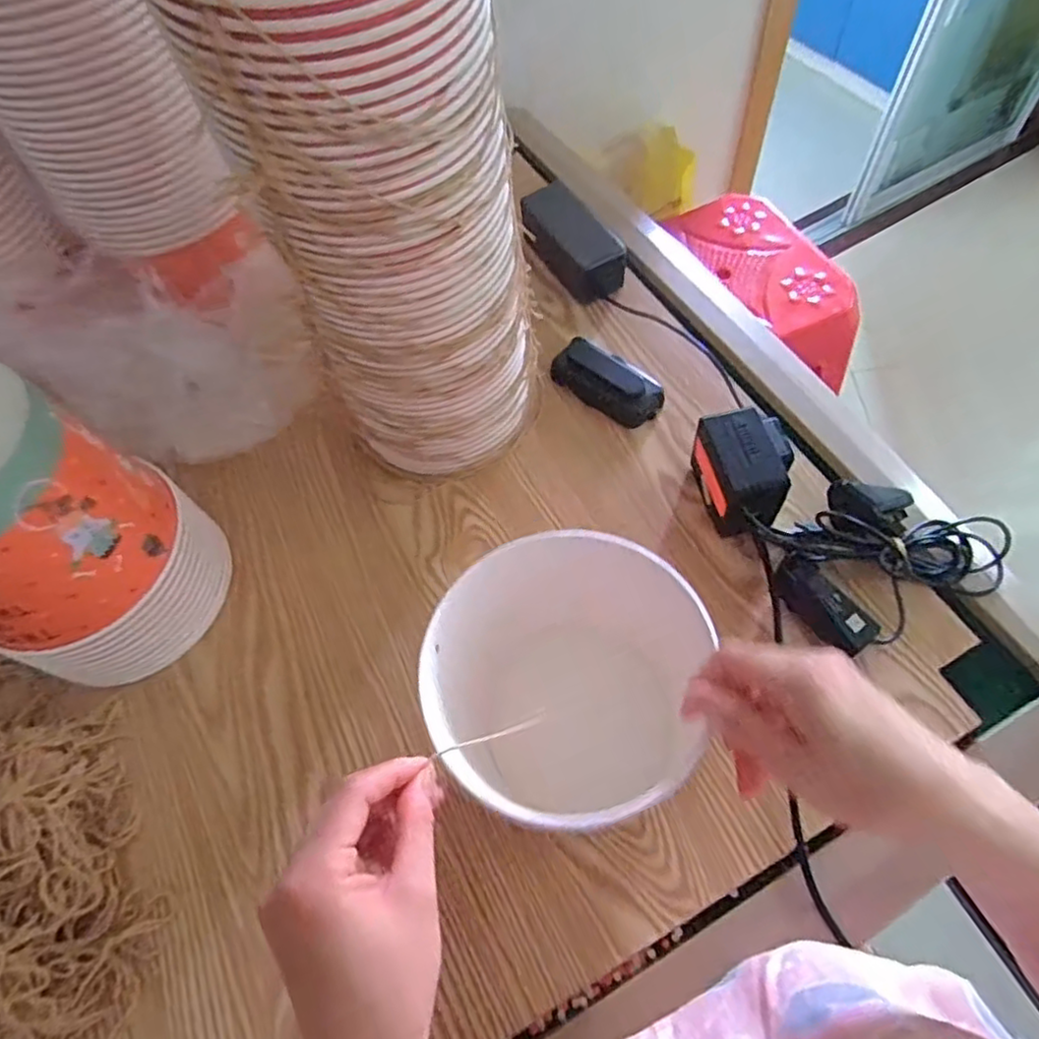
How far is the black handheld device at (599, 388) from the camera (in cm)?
60.3
